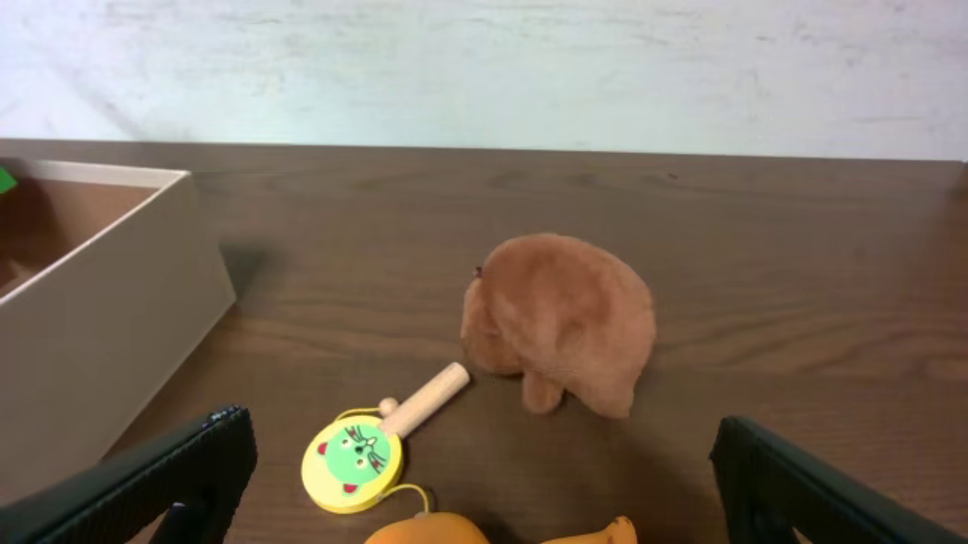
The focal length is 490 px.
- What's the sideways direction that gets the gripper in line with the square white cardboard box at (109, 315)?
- Left.
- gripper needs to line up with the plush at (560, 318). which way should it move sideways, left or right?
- Right.
